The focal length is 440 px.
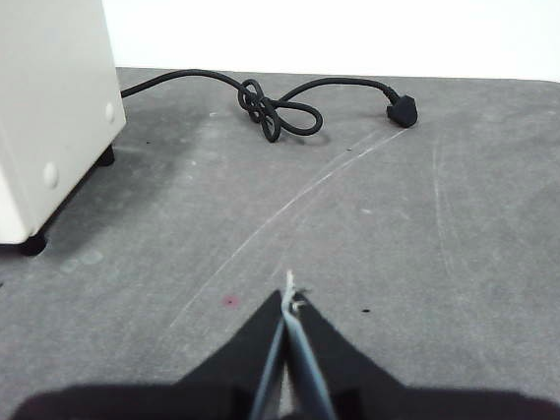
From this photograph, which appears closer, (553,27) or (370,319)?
(370,319)

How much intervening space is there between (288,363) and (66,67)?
30.2cm

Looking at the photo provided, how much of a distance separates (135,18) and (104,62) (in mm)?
337

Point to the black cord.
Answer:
(275, 108)

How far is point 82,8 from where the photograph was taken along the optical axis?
1.137ft

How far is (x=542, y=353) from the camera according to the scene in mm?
253

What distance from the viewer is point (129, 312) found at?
0.280m

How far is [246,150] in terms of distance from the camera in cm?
47.5

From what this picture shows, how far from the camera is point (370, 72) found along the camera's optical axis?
2.248ft

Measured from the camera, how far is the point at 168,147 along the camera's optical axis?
0.480 metres

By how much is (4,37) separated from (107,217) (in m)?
0.151

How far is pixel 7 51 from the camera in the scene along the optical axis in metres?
0.266

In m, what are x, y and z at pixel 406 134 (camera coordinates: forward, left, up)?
(0.510, -0.146, 0.087)

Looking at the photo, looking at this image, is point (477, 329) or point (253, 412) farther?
point (477, 329)

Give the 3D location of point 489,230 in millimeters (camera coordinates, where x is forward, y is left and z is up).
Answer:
(352, -167, -17)

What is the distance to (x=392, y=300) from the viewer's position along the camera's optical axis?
0.288 m

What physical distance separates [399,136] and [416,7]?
9.55 inches

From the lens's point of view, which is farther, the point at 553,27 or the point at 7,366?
the point at 553,27
